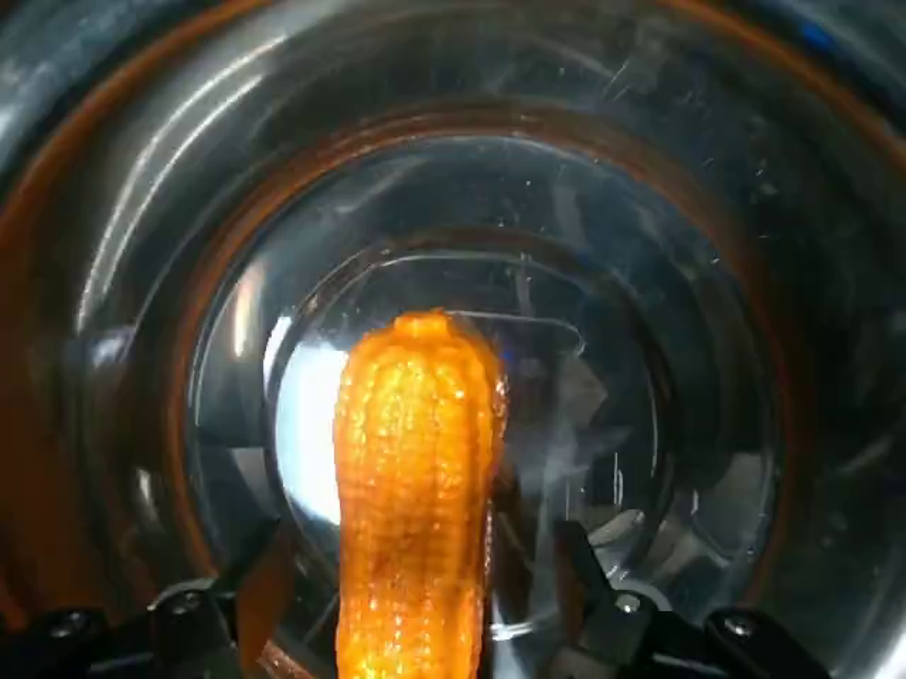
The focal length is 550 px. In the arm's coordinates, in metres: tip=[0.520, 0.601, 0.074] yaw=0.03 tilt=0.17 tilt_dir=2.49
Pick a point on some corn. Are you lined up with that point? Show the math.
Corn: at (419, 416)
Where the gripper would land: (424, 533)
Gap right in the image ≈ 0.002 m
Gap up in the image ≈ 0.037 m
Image right, in the arm's axes = (cos(yaw), sin(yaw)) = (cos(0.03), sin(0.03)) = (1.000, 0.030)
Image up, in the arm's axes = (-sin(yaw), cos(yaw)) = (-0.030, 1.000)
Move = gap right · image right + gap up · image up = 0.002 · (1.000, 0.030) + 0.037 · (-0.030, 1.000) = (0.001, 0.037) m
New position = tip + move = (0.520, 0.601) + (0.001, 0.037) = (0.521, 0.638) m
Length of the move = √(0.001² + 0.037²) = 0.037 m
Lined up (within 0.02 m)? 0.037 ≥ 0.02, so no
